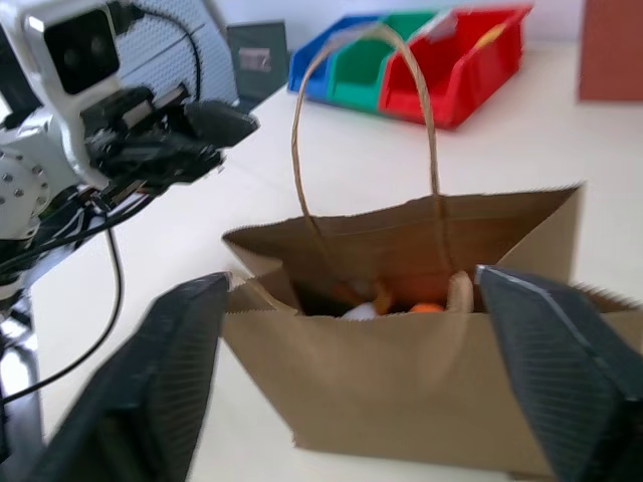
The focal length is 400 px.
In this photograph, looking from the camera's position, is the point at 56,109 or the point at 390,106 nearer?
the point at 56,109

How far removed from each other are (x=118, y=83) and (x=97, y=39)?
29mm

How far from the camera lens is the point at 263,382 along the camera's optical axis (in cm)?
23.2

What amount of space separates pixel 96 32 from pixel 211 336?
0.208 meters

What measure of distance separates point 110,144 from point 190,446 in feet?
0.694

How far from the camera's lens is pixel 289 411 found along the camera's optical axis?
0.808 feet

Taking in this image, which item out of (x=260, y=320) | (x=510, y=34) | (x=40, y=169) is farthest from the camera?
(x=510, y=34)

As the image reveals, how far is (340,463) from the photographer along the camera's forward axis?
0.273m

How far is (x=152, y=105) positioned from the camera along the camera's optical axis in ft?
0.804

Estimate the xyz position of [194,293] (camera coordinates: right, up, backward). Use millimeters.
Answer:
(-25, -11, -81)

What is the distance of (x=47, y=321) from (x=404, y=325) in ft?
1.730

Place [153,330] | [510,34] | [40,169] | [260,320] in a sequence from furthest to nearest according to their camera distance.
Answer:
[510,34]
[40,169]
[260,320]
[153,330]

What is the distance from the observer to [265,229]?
23.6 centimetres

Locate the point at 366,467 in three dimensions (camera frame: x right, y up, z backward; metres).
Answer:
(0.034, -0.154, -0.267)

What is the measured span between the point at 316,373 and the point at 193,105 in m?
0.177

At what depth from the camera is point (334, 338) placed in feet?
0.581

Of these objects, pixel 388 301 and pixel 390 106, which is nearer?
pixel 388 301

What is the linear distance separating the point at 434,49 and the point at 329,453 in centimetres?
52.4

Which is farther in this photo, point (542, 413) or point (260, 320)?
point (260, 320)

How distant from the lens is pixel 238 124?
0.242 metres

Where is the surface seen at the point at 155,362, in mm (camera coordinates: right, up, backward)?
(-26, -20, -64)

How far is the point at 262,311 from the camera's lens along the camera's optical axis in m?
0.182

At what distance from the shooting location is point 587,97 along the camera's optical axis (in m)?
0.460
